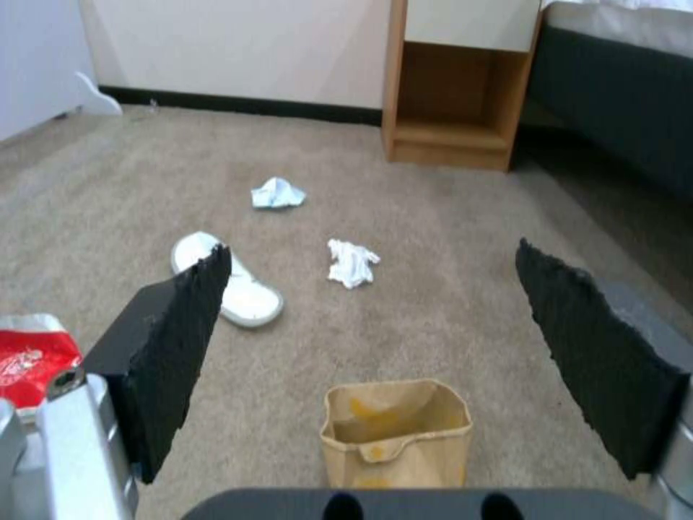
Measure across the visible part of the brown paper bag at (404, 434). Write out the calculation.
Real span ≈ 16.0 cm
Edges: (320, 434), (471, 434)
Span in the image = 471 - 320 = 151 px
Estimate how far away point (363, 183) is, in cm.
102.8
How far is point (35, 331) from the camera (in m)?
0.47
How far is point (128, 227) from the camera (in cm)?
77.9
